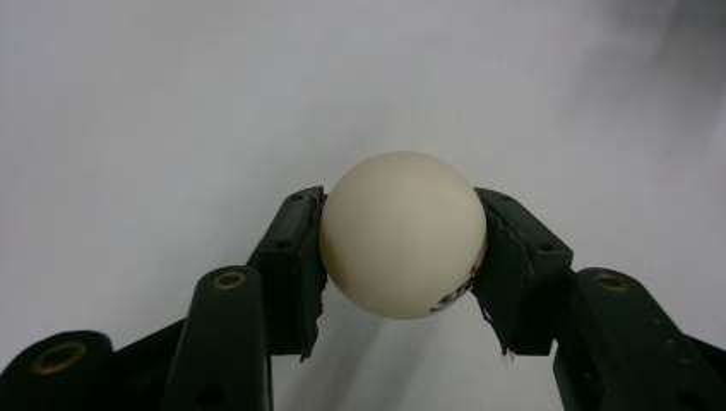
How much distance separates the camera from the point at (x=343, y=396)? Measure in mm. Tell me briefly.
=> Depth: 140 millimetres.
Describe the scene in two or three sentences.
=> A dark two-fingered gripper is holding a white ball with some printed markings near its lower right side. The background is a plain, pale grey-white surface with soft shadows.
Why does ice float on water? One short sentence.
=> Ice is less dense than liquid water.
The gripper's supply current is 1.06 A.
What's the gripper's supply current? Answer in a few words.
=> 1.06 A
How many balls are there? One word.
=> One
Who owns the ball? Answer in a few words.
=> Can't tell from the photo.
Compare the white ball near (x=403, y=235) with the point at (x=660, y=33): which one is closer to the camera? Answer in a sentence.
=> It's the white ball near (x=403, y=235).
Give me the direct distance from the point at (x=446, y=93) to the point at (x=180, y=269). Measure in mm. Tell me briefly.
=> 153 millimetres
